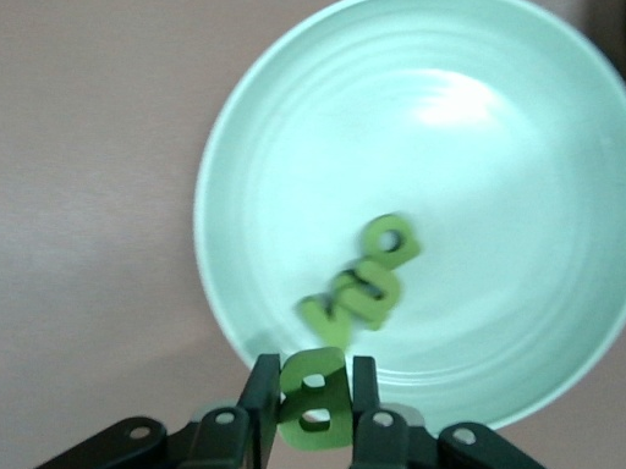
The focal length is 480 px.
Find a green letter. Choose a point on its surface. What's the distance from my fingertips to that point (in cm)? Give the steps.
Where the fingertips would meet: pixel (315, 396), depth ≈ 16.4 cm
Green letter: pixel (312, 399), depth ≈ 14.5 cm
Ahead = object depth − fingertip depth = 14.5 − 16.4 = -1.9 cm
Right of the fingertips ≈ 0.0 cm
Down from the fingertips ≈ -0.6 cm
Distance = √(ahead² + right² + down²) = √((-1.9)² + 0.0² + (-0.6)²) = 2.0 cm
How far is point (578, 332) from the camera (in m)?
0.221
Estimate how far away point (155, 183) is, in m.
0.219
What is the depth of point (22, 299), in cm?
22.3
